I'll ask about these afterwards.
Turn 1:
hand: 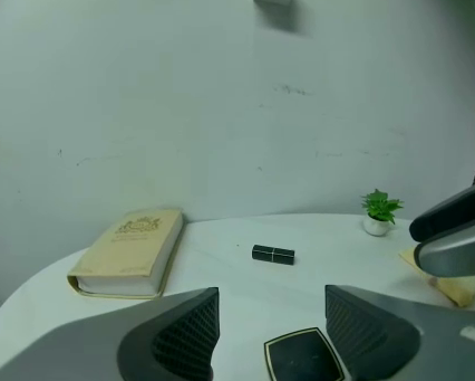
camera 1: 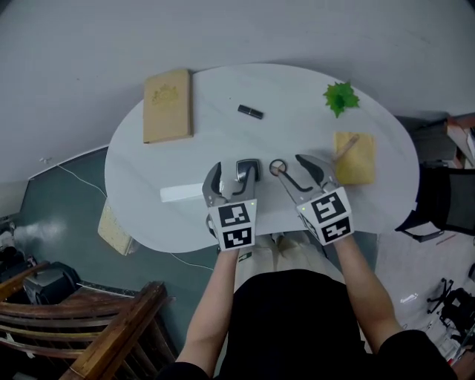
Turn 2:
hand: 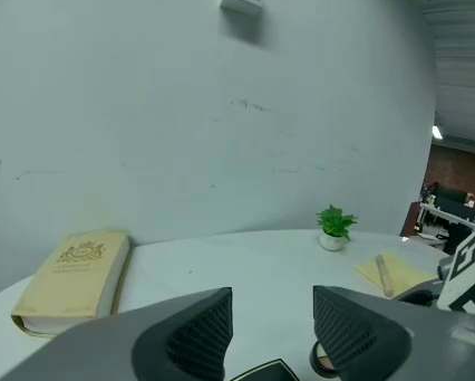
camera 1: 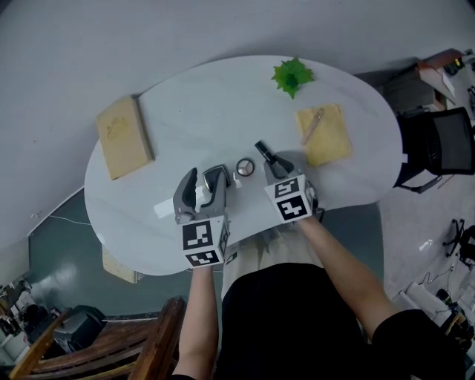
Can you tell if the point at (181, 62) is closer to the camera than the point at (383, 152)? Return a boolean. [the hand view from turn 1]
True
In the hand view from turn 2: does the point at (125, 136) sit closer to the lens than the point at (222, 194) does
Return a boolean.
True
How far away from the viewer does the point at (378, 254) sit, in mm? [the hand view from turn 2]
316 millimetres.
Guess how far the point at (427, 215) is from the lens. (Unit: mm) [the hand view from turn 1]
92 millimetres.
